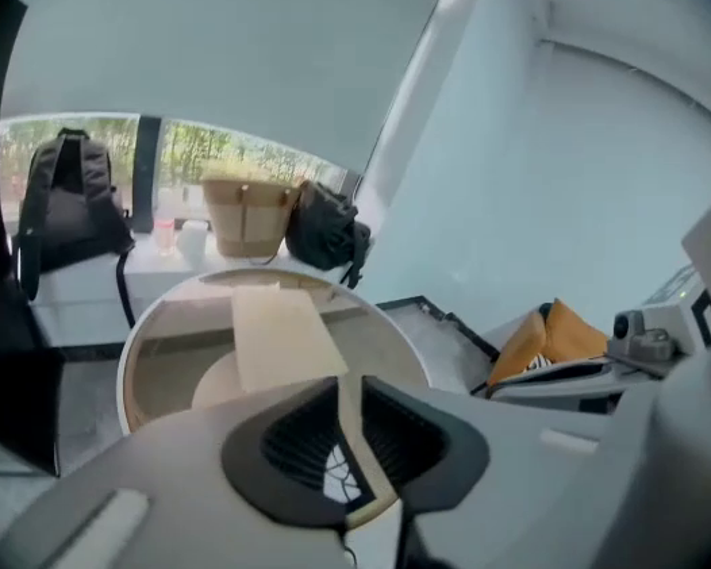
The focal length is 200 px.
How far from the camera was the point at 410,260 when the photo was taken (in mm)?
1282

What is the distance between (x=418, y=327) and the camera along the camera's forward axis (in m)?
1.44

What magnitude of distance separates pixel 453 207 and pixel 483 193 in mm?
376

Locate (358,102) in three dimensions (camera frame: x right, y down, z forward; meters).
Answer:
(0.015, -0.753, 0.670)

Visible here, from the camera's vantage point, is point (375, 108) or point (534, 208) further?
point (534, 208)

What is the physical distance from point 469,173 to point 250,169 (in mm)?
1295

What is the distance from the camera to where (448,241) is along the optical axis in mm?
1519

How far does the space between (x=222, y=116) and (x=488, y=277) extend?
182.8 centimetres

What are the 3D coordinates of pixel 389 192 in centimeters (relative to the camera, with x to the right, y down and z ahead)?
(15.3, -40.8, 85.0)

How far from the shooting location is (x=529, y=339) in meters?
0.82

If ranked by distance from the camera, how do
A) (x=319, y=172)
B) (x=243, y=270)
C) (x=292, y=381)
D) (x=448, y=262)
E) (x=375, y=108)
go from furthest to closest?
(x=448, y=262), (x=319, y=172), (x=375, y=108), (x=243, y=270), (x=292, y=381)

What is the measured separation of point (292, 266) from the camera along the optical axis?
2.515 feet

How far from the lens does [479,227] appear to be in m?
1.45

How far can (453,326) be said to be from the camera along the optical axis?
5.364 ft

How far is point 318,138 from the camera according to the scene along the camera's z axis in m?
0.68

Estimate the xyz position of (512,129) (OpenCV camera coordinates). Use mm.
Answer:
(1220, -1195, 1102)

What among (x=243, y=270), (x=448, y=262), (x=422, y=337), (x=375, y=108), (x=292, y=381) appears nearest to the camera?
(x=292, y=381)

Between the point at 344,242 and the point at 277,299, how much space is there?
1.409 feet

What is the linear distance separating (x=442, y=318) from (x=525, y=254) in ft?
2.71

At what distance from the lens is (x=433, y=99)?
0.64m

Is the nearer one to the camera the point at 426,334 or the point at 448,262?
the point at 426,334

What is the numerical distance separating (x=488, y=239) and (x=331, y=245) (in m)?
1.33

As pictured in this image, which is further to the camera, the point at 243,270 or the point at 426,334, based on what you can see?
the point at 426,334
